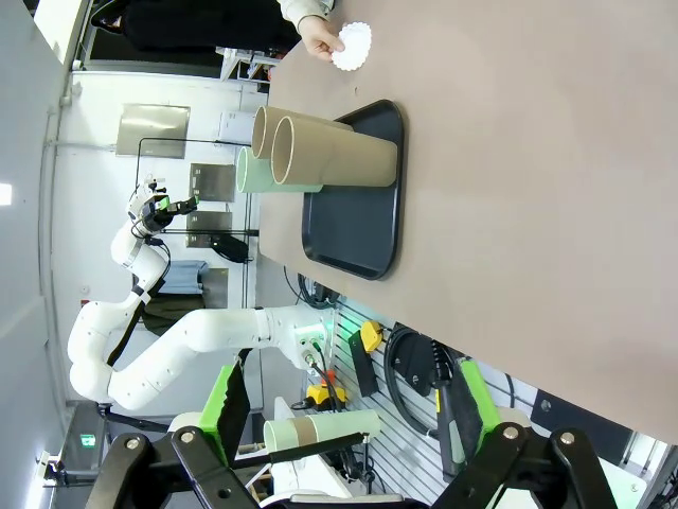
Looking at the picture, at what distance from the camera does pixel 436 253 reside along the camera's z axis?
444mm

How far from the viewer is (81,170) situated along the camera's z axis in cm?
344.2

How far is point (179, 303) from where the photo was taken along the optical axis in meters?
3.915

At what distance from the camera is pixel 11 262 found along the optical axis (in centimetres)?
242.9

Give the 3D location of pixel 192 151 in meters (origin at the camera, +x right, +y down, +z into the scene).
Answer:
(-1.669, -1.306, 3.966)

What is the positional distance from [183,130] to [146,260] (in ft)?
11.306

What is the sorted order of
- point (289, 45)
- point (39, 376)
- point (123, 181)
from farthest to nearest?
1. point (123, 181)
2. point (39, 376)
3. point (289, 45)

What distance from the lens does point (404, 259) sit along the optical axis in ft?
1.648

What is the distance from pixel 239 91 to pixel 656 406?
15.273ft

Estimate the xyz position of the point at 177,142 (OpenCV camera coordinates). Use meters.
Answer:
(-1.823, -1.391, 3.871)

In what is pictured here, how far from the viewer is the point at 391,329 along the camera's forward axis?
788mm

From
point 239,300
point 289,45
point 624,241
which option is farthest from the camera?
point 239,300

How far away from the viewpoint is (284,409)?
125.5 centimetres

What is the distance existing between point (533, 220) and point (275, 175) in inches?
12.42

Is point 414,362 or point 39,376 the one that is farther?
point 39,376

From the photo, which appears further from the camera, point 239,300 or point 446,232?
point 239,300

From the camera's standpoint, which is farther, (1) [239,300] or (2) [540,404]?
(1) [239,300]

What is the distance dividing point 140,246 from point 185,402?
3777 mm

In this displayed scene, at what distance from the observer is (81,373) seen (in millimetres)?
782

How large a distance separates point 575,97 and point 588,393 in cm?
25.3

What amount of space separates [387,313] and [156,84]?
434.8 cm

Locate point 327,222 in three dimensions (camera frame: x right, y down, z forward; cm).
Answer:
(-2.4, -8.4, 71.0)

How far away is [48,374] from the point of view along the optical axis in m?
3.203
